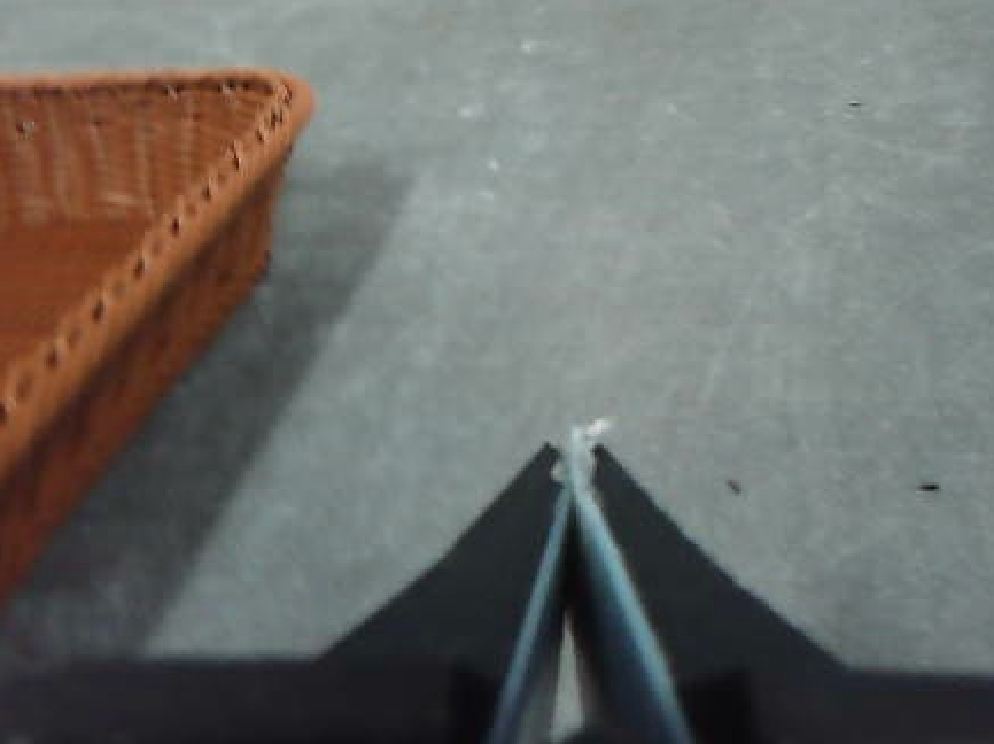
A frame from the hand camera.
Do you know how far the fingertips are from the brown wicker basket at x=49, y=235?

37.5cm away.

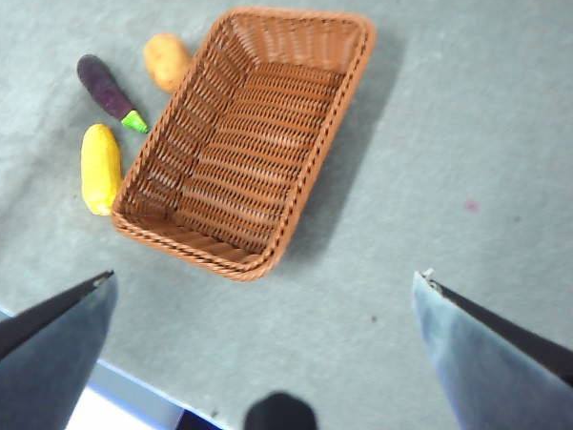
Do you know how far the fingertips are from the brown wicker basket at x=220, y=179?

34.4cm away.

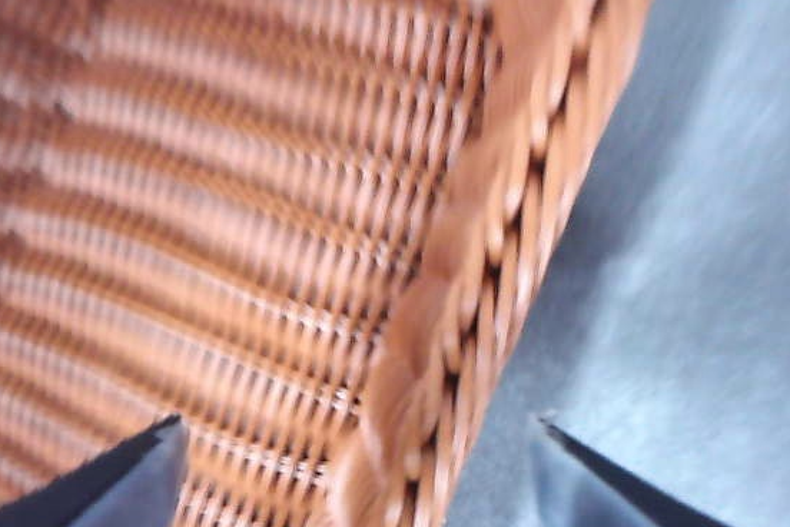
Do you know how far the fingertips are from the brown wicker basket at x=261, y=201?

9.1cm away.

